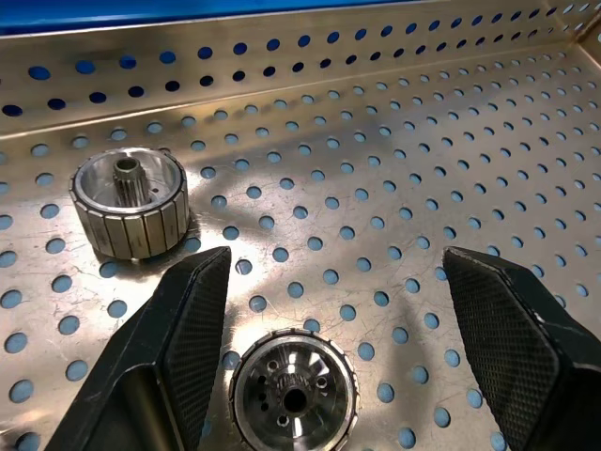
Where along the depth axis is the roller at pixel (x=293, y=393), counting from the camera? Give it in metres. 0.107 m
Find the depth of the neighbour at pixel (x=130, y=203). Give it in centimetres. 12.2 cm
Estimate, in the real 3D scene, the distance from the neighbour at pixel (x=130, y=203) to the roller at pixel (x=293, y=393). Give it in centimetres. 7.9 cm
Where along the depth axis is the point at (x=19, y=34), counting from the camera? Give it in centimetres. 12.0 cm
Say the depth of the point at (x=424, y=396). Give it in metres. 0.130 m
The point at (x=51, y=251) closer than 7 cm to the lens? no
